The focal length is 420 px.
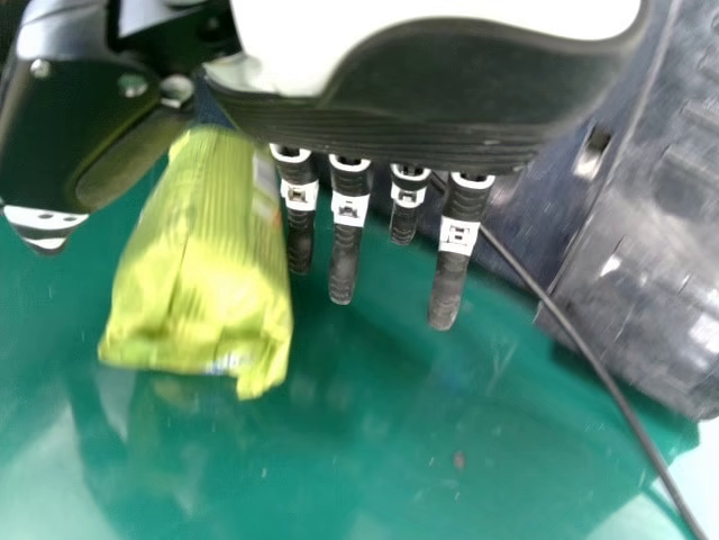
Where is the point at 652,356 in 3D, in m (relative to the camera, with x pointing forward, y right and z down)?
(0.154, 0.109, 0.039)

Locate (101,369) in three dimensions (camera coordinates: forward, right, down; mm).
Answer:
(125, -102, 37)

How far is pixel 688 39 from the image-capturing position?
0.367ft

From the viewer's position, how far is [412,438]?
13.8 cm

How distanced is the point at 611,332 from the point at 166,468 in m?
0.171

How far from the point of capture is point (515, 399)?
165 mm

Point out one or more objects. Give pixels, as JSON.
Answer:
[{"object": "green-yellow packet", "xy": [208, 264]}, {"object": "thin dark cable", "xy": [581, 344]}]

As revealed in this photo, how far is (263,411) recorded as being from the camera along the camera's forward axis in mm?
132

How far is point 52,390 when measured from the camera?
11.1 centimetres

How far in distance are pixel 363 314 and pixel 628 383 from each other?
0.127 meters

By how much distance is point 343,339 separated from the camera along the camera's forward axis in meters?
0.170

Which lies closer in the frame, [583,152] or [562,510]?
[562,510]

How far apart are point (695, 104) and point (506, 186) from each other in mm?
95

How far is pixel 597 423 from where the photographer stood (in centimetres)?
16.2

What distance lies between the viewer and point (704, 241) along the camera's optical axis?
0.131 metres

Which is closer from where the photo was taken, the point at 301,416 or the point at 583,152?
the point at 301,416

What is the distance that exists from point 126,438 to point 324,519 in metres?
0.066

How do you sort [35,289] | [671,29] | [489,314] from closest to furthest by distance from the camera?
[671,29]
[35,289]
[489,314]
